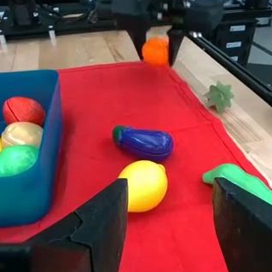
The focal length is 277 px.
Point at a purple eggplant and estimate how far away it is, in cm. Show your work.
Location: (144, 142)
Endpoints: (115, 141), (173, 147)
Span in pixels = sqrt((173 - 115)**2 + (147 - 141)**2) = 58 px
Physical span ~ 6.4 cm
Depth = focal length * physical span / span in pixels = 277 * 6.4 / 58 = 30.6 cm
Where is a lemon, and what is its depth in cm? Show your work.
Location: (142, 185)
Endpoints: (138, 161), (152, 208)
Span in pixels = sqrt((152 - 138)**2 + (208 - 161)**2) = 49 px
Physical span ~ 4.2 cm
Depth = focal length * physical span / span in pixels = 277 * 4.2 / 49 = 23.7 cm
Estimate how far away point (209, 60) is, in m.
0.534
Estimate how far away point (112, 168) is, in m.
0.294
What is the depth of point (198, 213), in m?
0.246
